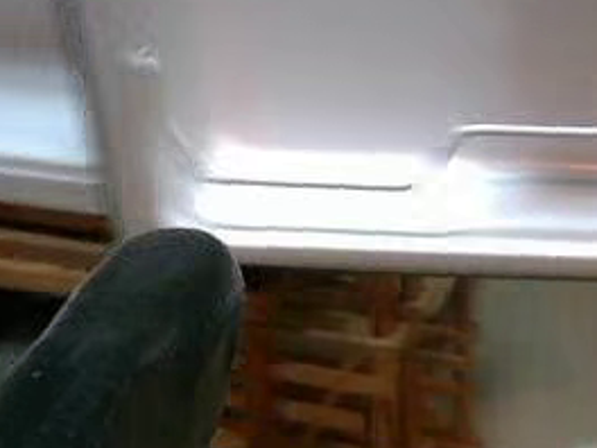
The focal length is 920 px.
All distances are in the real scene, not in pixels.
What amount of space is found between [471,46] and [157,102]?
0.422 feet

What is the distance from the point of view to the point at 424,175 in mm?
374

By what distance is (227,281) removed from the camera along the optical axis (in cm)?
10.0

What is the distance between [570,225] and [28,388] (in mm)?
300

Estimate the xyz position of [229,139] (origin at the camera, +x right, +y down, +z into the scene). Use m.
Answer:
(-0.028, -0.036, 0.399)

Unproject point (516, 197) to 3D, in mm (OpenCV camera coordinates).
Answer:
(87, -11, 357)

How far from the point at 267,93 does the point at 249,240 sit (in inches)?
2.65

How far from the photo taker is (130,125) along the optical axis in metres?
0.378

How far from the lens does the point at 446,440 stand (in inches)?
35.74

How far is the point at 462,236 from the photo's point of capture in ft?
1.147

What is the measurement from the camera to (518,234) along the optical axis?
0.346 metres

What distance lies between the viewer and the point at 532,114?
0.349 metres

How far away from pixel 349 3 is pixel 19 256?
0.928 feet

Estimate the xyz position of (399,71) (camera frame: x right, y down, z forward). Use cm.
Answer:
(4.1, -6.1, 36.6)

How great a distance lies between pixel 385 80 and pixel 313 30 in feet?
0.116

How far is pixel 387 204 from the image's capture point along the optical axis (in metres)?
0.367

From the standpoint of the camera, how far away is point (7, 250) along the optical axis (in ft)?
1.838
